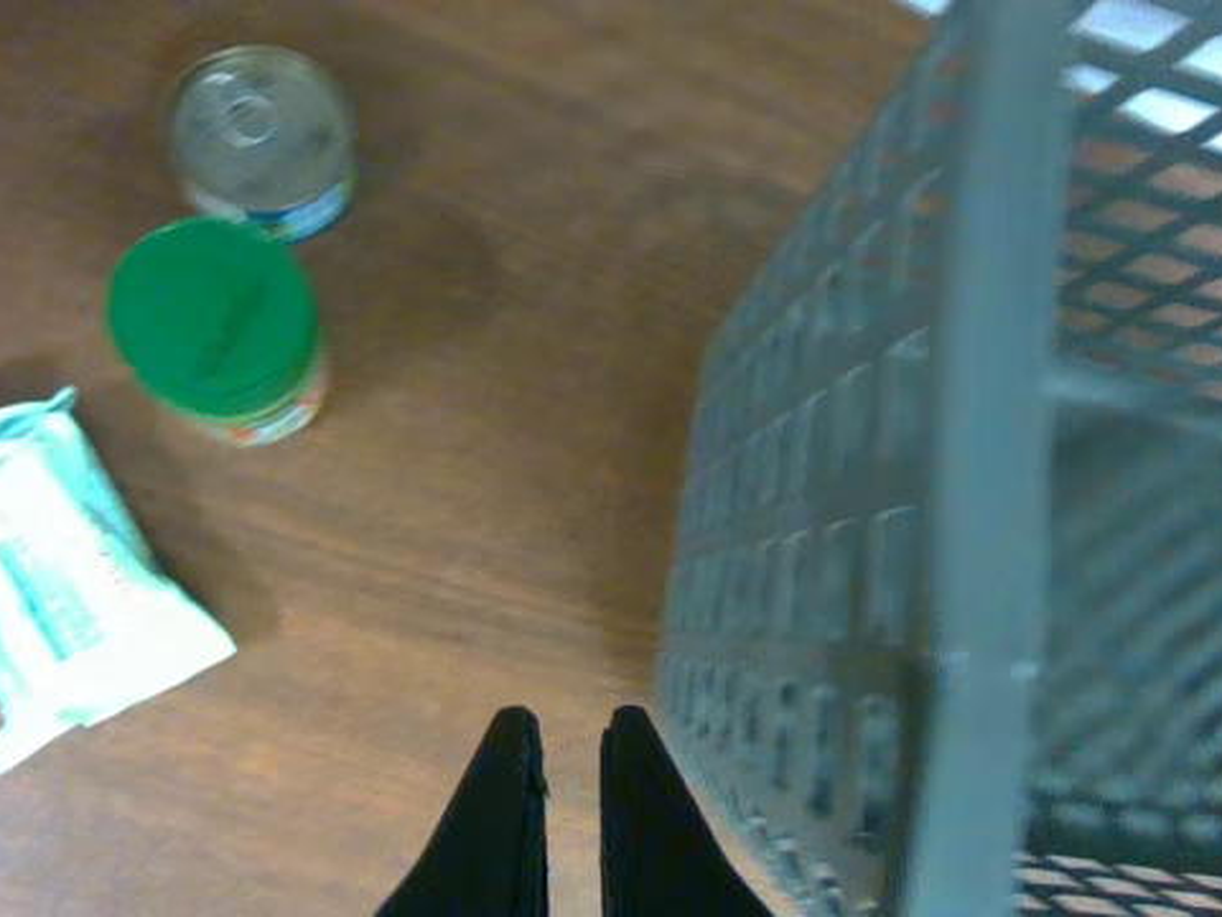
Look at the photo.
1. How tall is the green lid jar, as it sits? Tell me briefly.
Its top is 8.5 cm up.
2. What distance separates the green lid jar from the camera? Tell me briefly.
I'd say 28.1 cm.
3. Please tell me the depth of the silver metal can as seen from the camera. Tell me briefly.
The silver metal can sits about 34.5 cm away.
